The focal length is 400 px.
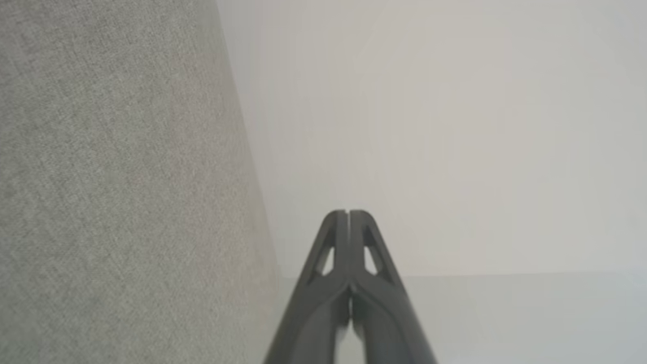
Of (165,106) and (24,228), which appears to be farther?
(165,106)

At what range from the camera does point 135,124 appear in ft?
0.719

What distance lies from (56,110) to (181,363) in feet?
0.542

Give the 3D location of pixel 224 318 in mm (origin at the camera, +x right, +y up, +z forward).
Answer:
(-74, -103, 313)

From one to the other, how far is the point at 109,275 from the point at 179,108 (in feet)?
0.369

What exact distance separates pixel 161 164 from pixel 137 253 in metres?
0.053

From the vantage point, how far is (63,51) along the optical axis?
0.174m

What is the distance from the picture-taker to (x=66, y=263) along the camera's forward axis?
176mm

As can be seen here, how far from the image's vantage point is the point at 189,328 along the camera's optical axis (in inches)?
10.38

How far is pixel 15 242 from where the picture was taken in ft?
0.506

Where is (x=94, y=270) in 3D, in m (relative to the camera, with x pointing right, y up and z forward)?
(-0.104, -0.040, 0.191)

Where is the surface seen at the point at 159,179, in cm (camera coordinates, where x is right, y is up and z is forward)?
(-9.4, 0.2, 23.8)

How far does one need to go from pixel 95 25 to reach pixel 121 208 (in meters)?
0.089

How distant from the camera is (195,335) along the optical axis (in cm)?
27.1

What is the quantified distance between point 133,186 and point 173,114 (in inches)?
2.36

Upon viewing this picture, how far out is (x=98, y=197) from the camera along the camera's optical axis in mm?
193

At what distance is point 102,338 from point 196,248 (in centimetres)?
8.8

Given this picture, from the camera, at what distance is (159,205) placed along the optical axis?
23.7cm

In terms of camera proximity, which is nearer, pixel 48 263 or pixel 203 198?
pixel 48 263

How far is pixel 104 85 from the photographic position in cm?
19.7
